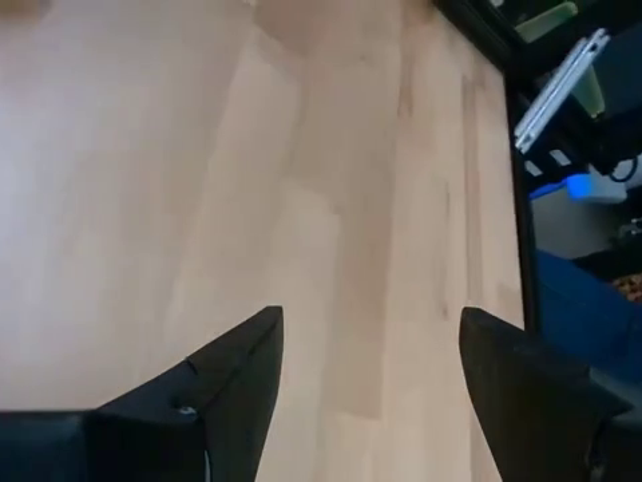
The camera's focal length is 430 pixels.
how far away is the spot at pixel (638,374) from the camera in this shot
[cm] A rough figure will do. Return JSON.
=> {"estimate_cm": 62}
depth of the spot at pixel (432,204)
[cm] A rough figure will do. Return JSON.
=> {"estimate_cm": 37}
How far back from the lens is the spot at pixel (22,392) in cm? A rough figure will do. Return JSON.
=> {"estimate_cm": 16}
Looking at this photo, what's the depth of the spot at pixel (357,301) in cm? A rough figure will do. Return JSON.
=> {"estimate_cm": 28}
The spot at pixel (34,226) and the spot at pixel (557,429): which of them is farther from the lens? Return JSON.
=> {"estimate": "spot at pixel (34,226)"}
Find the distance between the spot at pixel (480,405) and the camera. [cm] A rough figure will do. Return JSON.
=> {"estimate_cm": 9}
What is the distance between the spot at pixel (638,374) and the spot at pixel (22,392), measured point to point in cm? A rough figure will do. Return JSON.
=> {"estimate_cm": 76}
